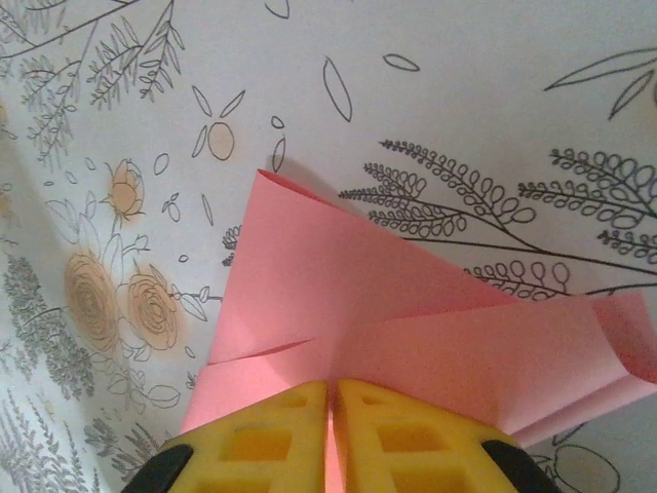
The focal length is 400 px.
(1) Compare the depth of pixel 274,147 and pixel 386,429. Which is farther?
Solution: Pixel 274,147
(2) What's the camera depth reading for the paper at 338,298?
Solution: Approximately 8.4 cm
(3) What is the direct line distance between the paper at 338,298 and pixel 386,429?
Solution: Approximately 2.7 cm
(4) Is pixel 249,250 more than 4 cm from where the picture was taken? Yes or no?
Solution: Yes
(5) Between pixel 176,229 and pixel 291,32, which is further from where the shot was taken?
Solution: Pixel 176,229
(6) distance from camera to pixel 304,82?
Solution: Approximately 8.2 cm
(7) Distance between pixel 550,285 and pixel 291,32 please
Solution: Approximately 6.9 cm
